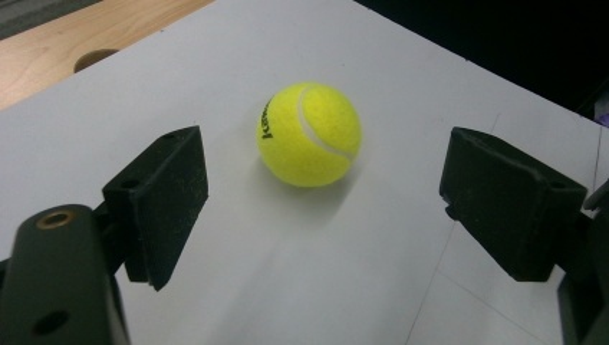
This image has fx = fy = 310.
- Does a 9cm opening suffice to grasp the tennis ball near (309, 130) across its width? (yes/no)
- Yes
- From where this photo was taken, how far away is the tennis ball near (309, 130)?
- 0.172m
